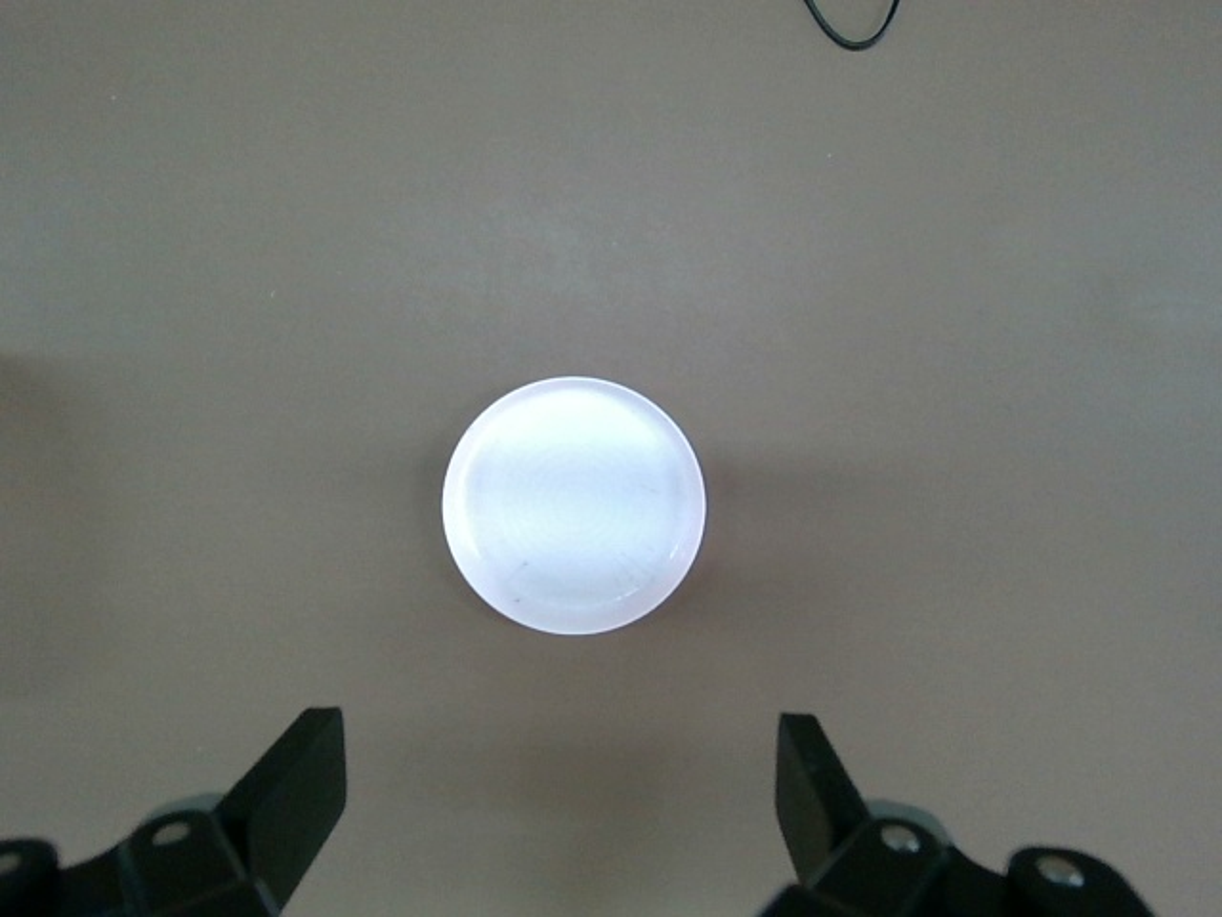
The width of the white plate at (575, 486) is 0.184 meters.
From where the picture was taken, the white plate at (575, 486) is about 0.532 meters away.
